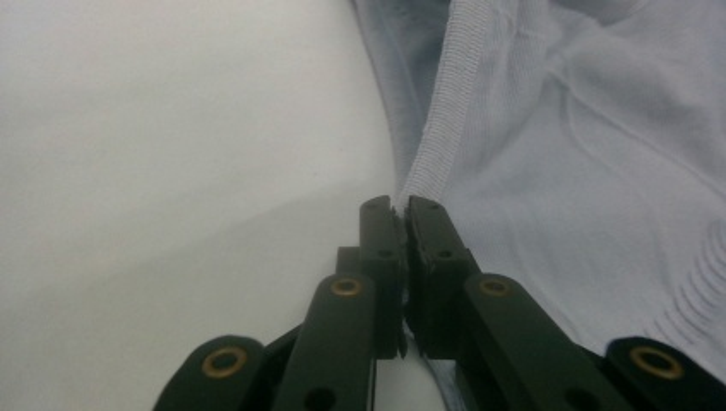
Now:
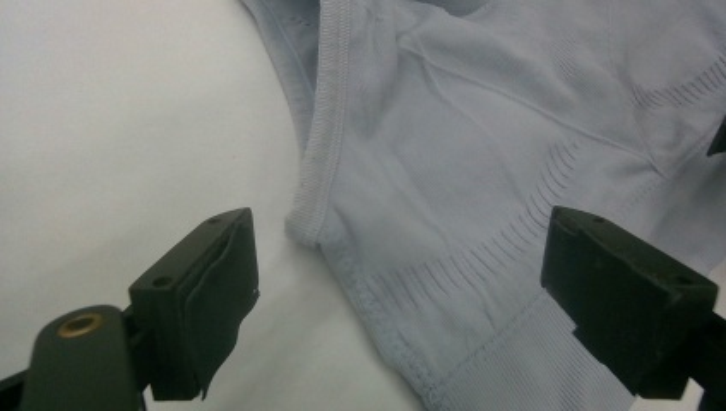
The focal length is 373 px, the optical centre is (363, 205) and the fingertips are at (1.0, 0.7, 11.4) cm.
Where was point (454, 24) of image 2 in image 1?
[614, 47]
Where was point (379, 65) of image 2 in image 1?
[512, 98]
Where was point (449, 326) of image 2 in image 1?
out of view
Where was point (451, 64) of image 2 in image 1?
[597, 100]
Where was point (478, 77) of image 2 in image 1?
[624, 121]
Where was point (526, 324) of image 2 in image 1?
out of view
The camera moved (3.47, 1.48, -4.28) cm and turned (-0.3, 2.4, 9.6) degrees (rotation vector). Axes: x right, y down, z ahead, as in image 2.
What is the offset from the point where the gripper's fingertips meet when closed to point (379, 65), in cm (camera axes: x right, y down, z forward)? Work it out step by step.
Same point in image 1: (512, 98)
Lens distortion: small
With the camera's turn undone = (512, 98) rotated by (0.3, -2.4, -9.6) degrees = (475, 76)
Shift in x = 475 − 379 = 96 px
Pixels from centre = 475 − 363 = 112 px
Depth = (focal length × move right − pixels from centre × move ahead) ÷ shift = (373 × 3.47 − 112 × (-4.28)) ÷ 96 = (1294.31 − (-479.36)) ÷ 96 = 1773.67 ÷ 96 = 18.5 cm
Right of the camera = (x − centre x) × depth ÷ focal length = (379 − 363) × 18.5 ÷ 373 = 0.8 cm
Down from the camera = (y − centre y) × depth ÷ focal length = (65 − 205) × 18.5 ÷ 373 = -6.9 cm
Offset = (right, down, depth) − fingertips = (0.8, -6.9, 18.5) − (1.0, 0.7, 11.4) = (-0.2, -7.6, 7.1) cm
Would the fingertips close on that exact spot? no
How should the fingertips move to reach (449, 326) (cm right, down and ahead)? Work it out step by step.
Same point in image 1: out of view, so can't triangulate
Estimated depth ≈ 15.2 cm
Right of the camera = (x − centre x) × depth ÷ focal length = (449 − 363) × 15.2 ÷ 373 = 3.5 cm
Down from the camera = (y − centre y) × depth ÷ focal length = (326 − 205) × 15.2 ÷ 373 = 4.9 cm
Offset = (right, down, depth) − fingertips = (3.5, 4.9, 15.2) − (1.0, 0.7, 11.4) = (2.5, 4.2, 3.8) cm
Would the fingertips close on that exact spot? no
